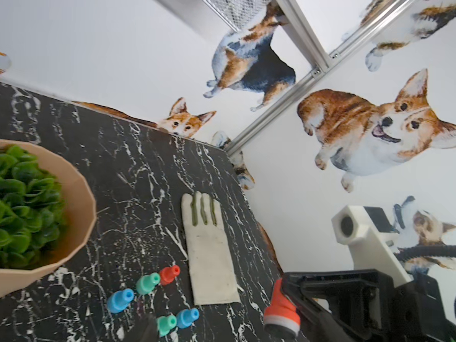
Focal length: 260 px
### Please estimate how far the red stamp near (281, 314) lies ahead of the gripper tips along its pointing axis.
approx. 71mm

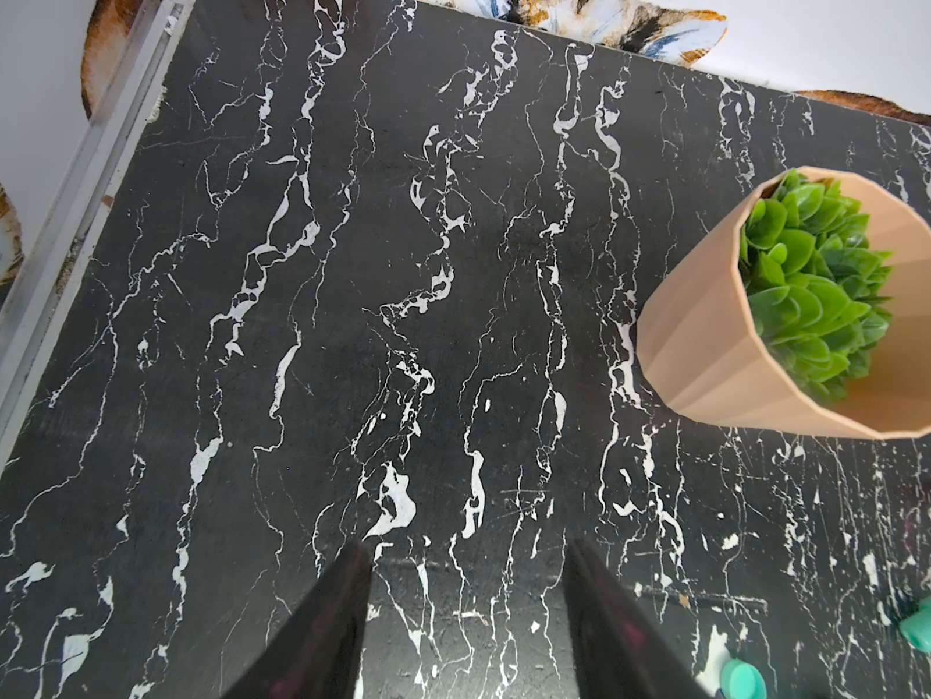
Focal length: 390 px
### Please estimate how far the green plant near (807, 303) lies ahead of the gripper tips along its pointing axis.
approx. 110mm

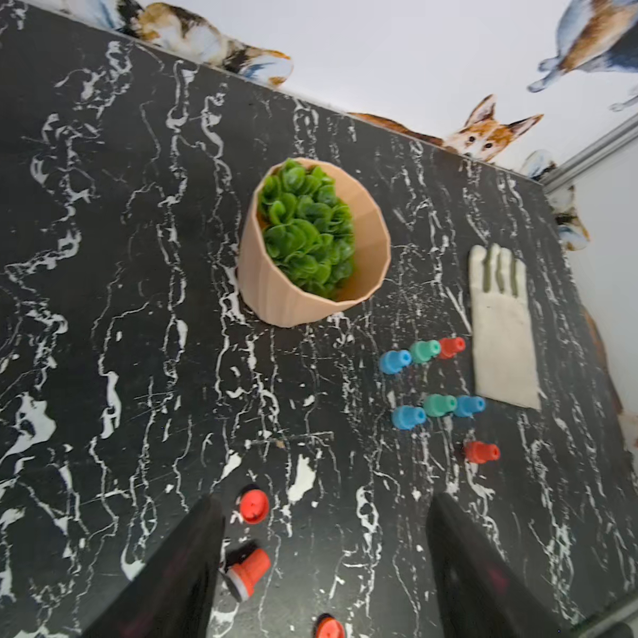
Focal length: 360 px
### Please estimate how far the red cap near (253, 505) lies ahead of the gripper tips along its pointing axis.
approx. 156mm

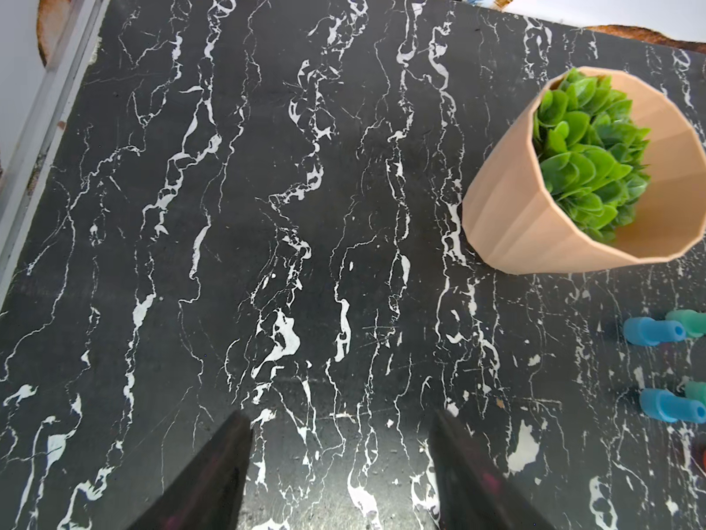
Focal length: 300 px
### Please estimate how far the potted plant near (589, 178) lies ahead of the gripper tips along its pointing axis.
approx. 128mm

